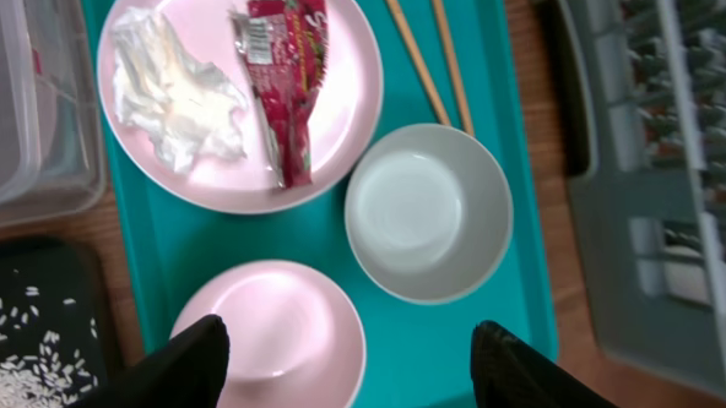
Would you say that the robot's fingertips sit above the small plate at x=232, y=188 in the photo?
no
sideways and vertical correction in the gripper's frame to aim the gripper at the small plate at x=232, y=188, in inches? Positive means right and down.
-3.3, +1.7
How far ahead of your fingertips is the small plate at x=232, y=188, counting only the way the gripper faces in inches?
7.1
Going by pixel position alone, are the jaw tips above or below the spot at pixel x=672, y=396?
above
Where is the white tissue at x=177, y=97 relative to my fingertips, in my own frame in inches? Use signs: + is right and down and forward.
-4.5, -0.7, +7.4
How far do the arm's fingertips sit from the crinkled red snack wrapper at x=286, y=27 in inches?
9.3
